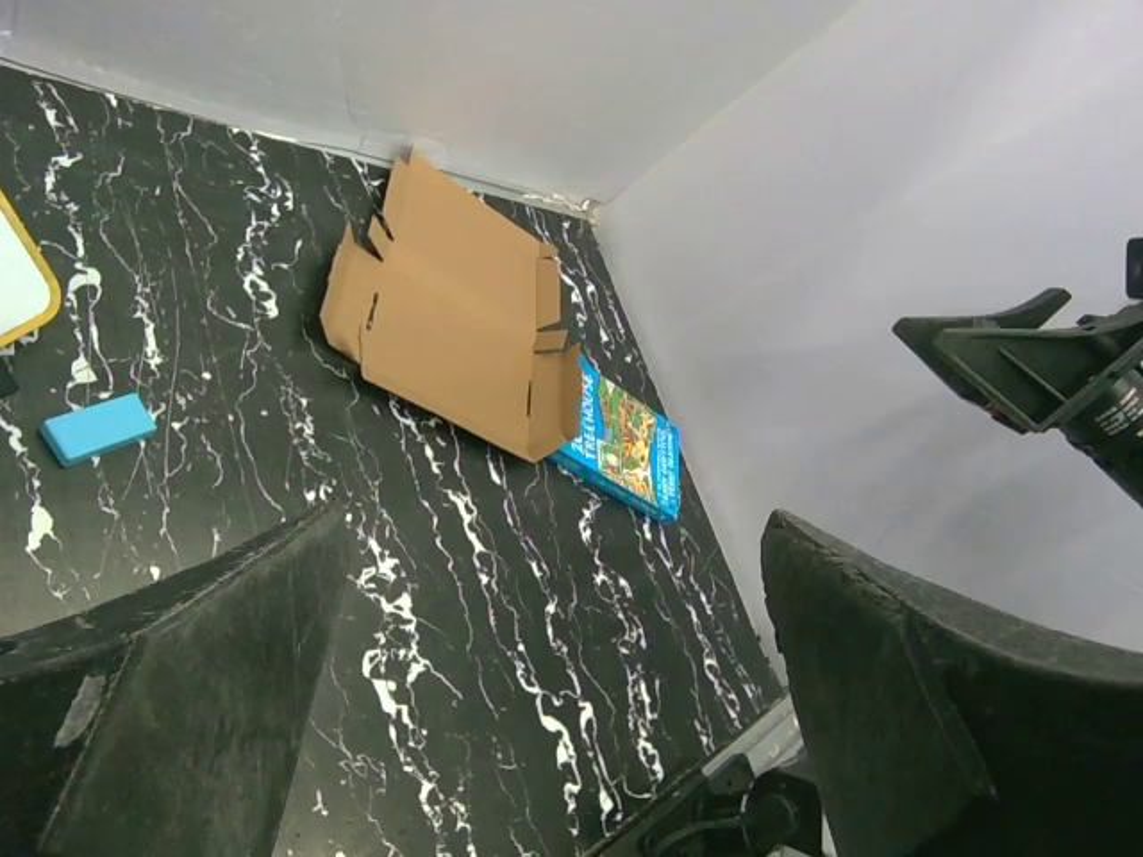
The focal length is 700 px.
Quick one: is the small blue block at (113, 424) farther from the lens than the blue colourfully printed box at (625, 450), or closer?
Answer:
closer
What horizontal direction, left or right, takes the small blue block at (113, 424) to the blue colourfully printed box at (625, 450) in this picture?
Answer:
right
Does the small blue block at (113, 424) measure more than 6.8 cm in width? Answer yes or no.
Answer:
no
